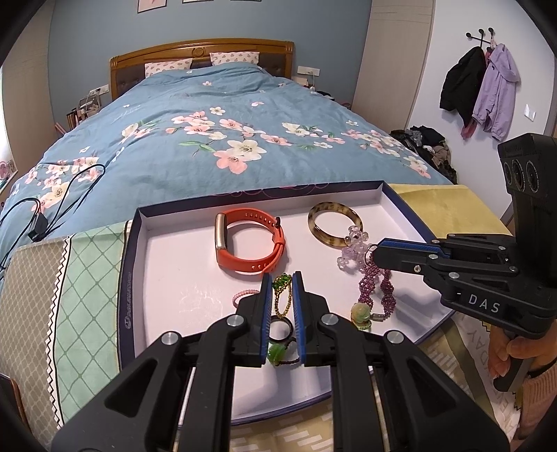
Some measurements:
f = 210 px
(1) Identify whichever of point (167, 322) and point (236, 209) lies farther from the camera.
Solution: Point (236, 209).
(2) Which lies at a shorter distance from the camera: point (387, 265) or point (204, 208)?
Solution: Point (387, 265).
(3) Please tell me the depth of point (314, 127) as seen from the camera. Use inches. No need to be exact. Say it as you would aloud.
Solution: Thirty inches.
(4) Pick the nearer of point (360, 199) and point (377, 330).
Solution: Point (377, 330).
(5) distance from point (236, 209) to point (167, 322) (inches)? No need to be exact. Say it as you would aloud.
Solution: Five inches.
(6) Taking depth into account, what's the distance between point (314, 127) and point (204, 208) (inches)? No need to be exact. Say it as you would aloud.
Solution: Twenty-eight inches.
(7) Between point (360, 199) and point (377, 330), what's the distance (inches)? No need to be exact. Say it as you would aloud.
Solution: Seven inches.
